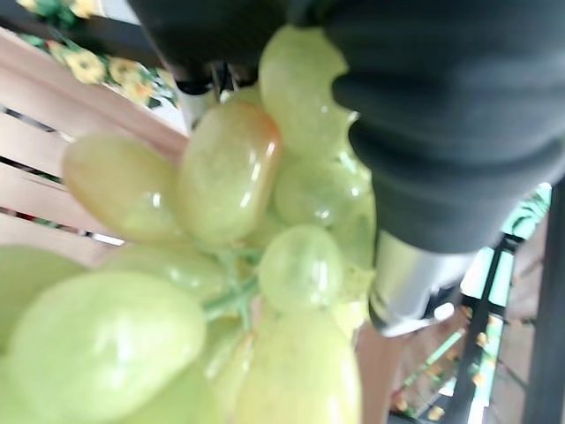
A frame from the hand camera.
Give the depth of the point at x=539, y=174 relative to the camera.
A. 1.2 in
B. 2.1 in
B
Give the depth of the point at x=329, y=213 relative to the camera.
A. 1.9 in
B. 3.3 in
B
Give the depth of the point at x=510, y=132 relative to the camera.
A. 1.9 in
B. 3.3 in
A
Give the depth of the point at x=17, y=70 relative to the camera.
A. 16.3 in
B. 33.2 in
A
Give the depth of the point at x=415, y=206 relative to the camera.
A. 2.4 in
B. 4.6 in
A
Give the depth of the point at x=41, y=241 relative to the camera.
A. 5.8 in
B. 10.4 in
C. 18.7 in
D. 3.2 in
C
